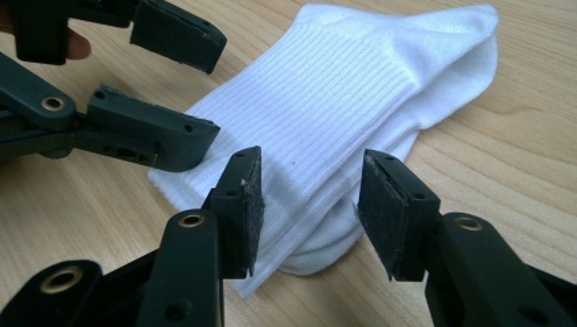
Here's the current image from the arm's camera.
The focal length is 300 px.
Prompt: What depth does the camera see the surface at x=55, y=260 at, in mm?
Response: Close to 123 mm.

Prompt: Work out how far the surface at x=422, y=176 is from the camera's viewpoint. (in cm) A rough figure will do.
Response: Its depth is about 12 cm.

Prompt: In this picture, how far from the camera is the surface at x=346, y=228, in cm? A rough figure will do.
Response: About 11 cm from the camera.

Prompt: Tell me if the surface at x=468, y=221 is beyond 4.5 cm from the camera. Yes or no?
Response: Yes

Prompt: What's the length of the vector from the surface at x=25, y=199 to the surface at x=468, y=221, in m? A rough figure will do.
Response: My estimate is 0.18 m.

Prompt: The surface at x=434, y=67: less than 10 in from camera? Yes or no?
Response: Yes

